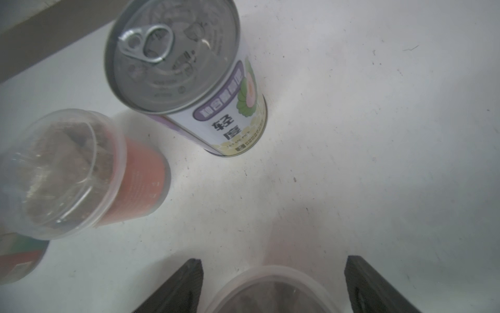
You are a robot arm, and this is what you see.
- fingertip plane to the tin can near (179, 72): 0.036 metres
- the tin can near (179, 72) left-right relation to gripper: left
